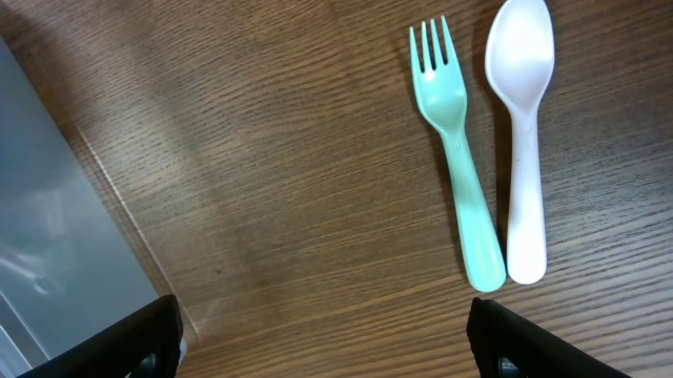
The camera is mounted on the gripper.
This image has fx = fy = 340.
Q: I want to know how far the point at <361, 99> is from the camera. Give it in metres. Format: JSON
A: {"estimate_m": 0.190}
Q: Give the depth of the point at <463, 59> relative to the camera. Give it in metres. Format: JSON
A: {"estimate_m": 0.180}
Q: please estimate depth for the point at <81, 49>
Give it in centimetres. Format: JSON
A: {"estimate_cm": 19.7}
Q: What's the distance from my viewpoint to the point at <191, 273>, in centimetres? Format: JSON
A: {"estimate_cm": 23.0}
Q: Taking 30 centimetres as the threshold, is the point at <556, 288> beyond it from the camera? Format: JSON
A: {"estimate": false}
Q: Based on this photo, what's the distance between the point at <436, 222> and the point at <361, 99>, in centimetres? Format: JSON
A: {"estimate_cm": 8.6}
